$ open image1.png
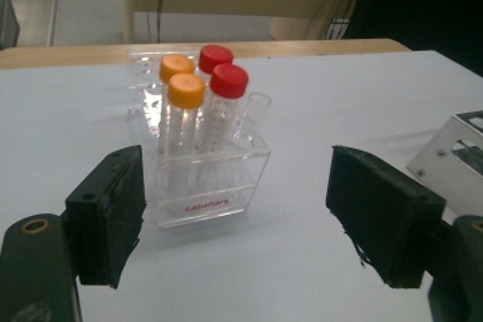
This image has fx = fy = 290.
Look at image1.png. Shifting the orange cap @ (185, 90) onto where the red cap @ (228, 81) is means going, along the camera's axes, 2.3 centimetres right, 0.6 centimetres up and 0.3 centimetres forward.
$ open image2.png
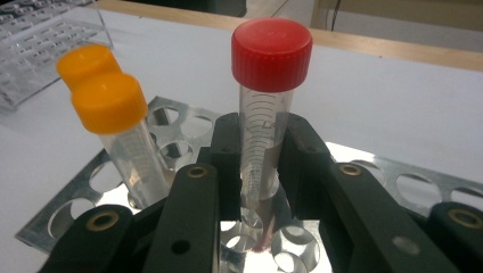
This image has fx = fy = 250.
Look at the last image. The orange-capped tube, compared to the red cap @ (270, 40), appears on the left side in the image.
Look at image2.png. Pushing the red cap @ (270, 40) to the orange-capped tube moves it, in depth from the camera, farther
